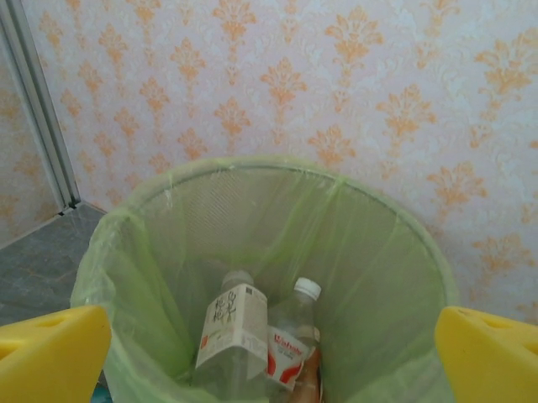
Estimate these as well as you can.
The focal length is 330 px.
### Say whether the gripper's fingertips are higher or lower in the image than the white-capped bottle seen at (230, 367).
Higher

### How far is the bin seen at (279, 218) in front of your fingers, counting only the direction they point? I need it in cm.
Roughly 26.4 centimeters

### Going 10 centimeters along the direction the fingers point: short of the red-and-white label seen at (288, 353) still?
Yes

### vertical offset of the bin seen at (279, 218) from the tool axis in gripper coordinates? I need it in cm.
Down 11.5 centimeters

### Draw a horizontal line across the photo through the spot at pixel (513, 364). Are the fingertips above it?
Yes

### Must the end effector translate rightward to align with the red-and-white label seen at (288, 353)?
Yes

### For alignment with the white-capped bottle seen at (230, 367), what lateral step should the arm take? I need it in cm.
Left 3.9 centimeters

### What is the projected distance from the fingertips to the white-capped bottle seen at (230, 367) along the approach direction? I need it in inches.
Roughly 5.4 inches

